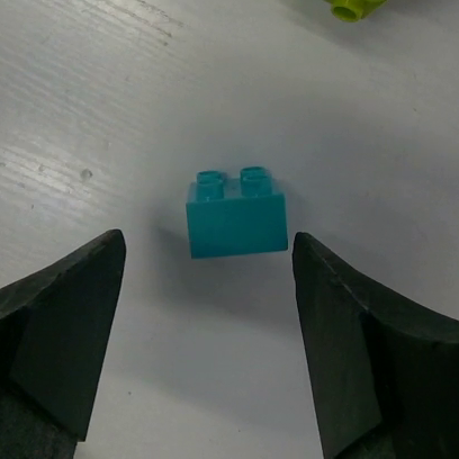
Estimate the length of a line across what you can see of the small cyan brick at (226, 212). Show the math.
Actual size ≈ 3.1 cm
Edges: (187, 216), (286, 207)
Size in pixels = √((286 - 187)² + (216 - 207)²) = 99 px
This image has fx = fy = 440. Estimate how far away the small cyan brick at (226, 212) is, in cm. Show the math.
Distance from the camera = focal length · actual size / size in pixels = 440 · 3.1 / 99 = 13.8 cm
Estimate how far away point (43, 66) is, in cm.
15.4
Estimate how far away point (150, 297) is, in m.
0.175
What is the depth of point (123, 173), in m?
0.163
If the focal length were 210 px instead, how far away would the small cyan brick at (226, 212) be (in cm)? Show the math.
Distance from the camera = focal length · actual size / size in pixels = 210 · 3.1 / 99 = 6.6 cm
